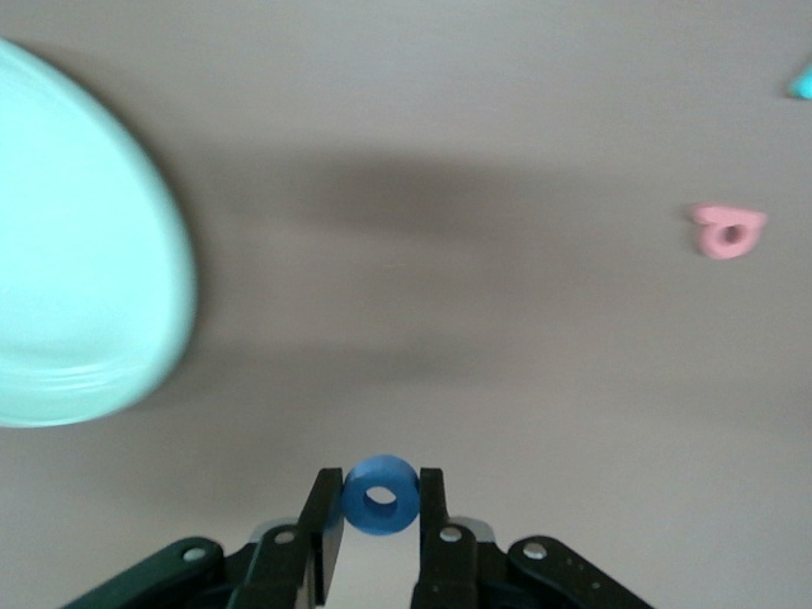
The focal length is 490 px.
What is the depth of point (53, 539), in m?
0.343
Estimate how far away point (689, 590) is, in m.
0.365
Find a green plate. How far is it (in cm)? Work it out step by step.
Position in the image: (97, 263)
Edges: (97, 102), (97, 416)
Apparent size = 416 - 102 = 314 px
True size ≈ 15.9 cm
Distance from the camera = focal length · true size / apparent size = 490 · 15.9 / 314 = 24.8 cm
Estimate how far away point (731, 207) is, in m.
0.241
